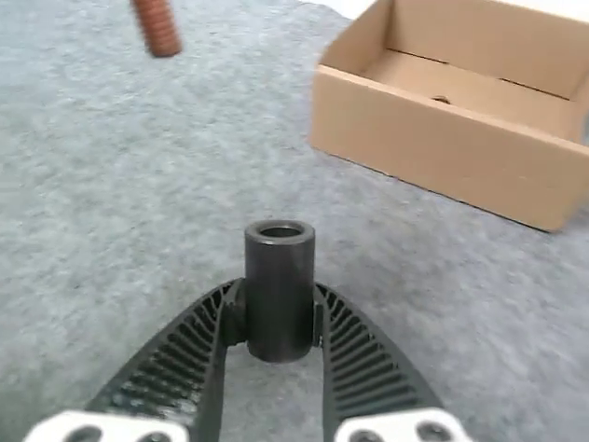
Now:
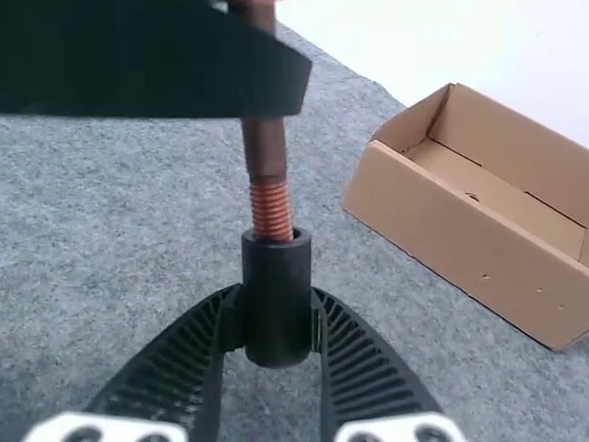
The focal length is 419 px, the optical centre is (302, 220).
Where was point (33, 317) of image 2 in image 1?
[26, 330]
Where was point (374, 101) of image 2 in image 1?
[325, 25]
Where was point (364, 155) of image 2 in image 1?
[316, 85]
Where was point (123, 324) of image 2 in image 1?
[114, 314]
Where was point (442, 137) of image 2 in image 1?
[400, 44]
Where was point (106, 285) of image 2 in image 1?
[90, 282]
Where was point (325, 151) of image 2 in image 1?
[283, 92]
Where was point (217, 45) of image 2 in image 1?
moved
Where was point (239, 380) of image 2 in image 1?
hidden
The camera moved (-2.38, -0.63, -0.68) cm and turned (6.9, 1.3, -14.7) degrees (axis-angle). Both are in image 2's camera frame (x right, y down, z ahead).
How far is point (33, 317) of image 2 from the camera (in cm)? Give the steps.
Same point in image 1: (26, 330)
Lens distortion: small
Corrected for the turn = (26, 330) rotated by (-6.9, -1.3, 14.7) degrees = (-23, 308)
Shift in x = -23 - 33 = -56 px
Pixels from centre = -23 - 302 = -325 px
Depth = (focal length × move right - pixels from centre × move ahead) / shift = (419 × (-2.38) - (-325) × (-0.68)) / (-56) = (-997.22 - 221) / (-56) = -1218.22 / (-56) = 21.8 cm
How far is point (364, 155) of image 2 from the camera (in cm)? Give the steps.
Same point in image 1: (316, 85)
Lens distortion: small
Corrected for the turn = (316, 85) rotated by (-6.9, -1.3, 14.7) degrees = (333, 145)
Shift in x = 333 - 364 = -31 px
Pixels from centre = 333 - 302 = 31 px
Depth = (focal length × move right - pixels from centre × move ahead) / shift = (419 × (-2.38) - 31 × (-0.68)) / (-31) = (-997.22 - (-21.08)) / (-31) = -976.14 / (-31) = 31.5 cm
